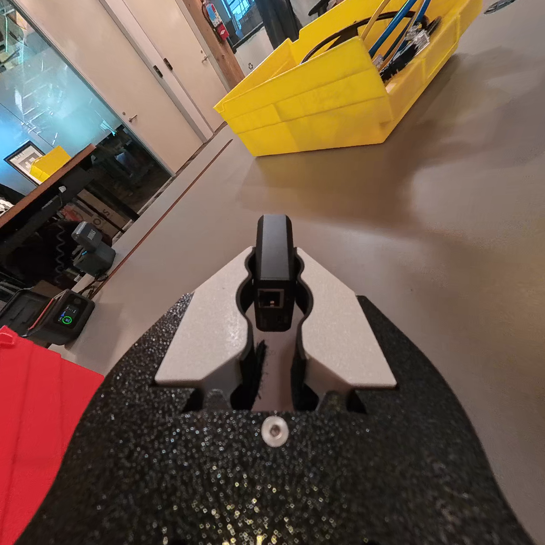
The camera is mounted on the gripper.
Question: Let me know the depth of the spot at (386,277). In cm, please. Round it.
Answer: Maybe 16 centimeters.

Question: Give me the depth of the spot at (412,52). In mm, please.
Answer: The depth is 216 millimeters.

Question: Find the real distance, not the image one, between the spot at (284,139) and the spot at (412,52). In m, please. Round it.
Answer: roughly 0.18 meters

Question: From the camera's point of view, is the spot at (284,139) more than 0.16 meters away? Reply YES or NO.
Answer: YES

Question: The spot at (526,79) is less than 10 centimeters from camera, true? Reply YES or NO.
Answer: NO

